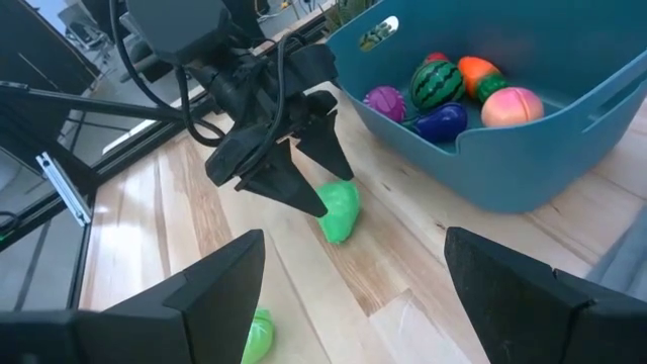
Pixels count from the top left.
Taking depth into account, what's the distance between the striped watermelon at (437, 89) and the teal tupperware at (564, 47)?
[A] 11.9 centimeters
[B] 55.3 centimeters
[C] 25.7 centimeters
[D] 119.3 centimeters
A
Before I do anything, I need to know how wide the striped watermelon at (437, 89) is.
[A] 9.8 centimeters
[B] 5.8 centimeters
B
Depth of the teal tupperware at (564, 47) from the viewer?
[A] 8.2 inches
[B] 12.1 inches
B
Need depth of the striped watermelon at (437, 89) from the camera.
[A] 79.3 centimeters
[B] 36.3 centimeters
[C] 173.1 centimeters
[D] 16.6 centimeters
B
